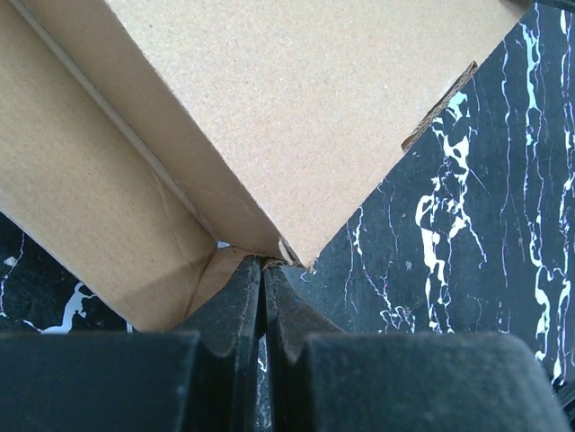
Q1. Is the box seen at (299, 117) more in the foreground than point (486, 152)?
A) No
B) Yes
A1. B)

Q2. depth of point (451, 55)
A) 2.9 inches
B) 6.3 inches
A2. B)

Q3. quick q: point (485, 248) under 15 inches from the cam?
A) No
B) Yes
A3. B)

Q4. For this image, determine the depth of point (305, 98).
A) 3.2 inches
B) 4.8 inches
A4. B)

